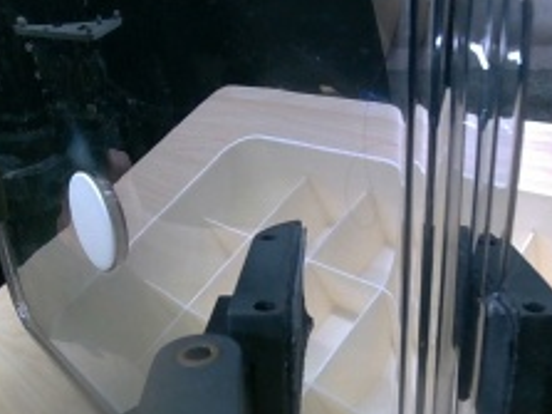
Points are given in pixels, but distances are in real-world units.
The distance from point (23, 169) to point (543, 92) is 140 centimeters.
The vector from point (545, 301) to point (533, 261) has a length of 22 centimeters.
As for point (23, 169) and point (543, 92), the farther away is point (543, 92).
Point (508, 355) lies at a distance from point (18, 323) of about 53 centimeters.
